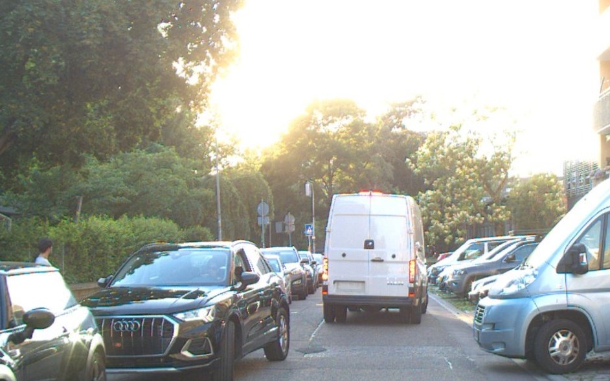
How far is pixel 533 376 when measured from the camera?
12261 mm

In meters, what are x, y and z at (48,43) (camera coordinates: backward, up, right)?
(-19.63, 2.55, -4.64)

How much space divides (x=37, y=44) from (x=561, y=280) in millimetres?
13184

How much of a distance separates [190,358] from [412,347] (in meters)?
5.59

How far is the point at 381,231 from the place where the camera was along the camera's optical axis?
21.0 metres

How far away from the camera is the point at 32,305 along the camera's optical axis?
7.94 meters

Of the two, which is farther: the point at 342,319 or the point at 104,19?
the point at 342,319

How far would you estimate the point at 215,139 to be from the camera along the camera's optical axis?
3152 inches

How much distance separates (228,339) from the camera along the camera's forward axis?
37.8ft

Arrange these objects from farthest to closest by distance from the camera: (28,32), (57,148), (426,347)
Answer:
1. (57,148)
2. (28,32)
3. (426,347)

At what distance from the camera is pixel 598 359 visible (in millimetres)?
13483

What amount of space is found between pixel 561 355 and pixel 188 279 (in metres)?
4.66

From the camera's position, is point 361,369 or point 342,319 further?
point 342,319

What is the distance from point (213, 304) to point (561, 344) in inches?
173

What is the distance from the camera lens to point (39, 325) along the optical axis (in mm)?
8093

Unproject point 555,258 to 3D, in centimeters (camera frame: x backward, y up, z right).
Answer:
(-1285, -80, 312)

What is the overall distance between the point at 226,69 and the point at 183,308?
50.8 ft

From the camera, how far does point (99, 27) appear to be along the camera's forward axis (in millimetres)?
19261

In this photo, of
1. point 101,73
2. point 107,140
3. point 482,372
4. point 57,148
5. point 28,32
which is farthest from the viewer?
point 107,140

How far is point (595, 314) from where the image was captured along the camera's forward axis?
12.7 m

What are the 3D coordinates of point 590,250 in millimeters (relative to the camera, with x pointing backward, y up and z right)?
(-12444, -691, 3456)

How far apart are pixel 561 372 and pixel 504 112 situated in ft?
214
